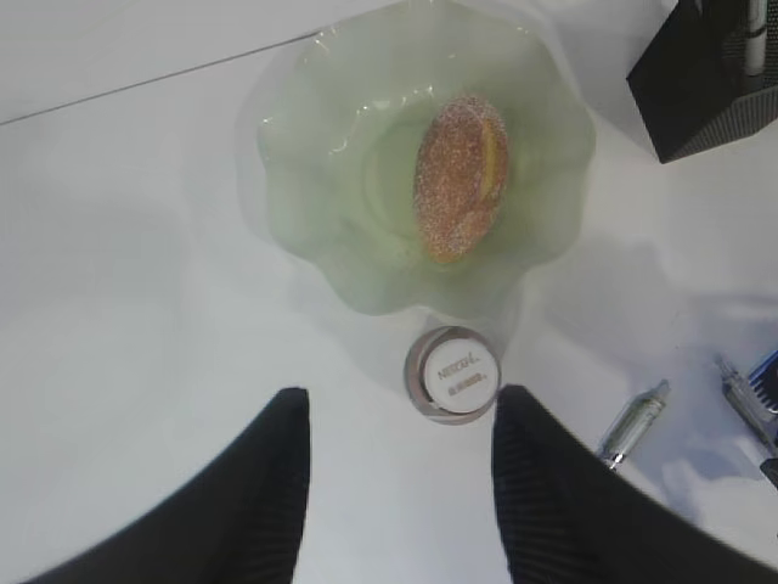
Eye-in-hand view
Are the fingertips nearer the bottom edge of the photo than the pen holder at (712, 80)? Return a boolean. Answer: true
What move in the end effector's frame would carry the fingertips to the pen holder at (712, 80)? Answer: 18.0 cm to the right, 5.1 cm up, 26.0 cm forward
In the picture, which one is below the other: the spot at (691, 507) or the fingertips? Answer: the spot at (691, 507)
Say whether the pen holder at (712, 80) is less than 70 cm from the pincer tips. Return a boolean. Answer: true
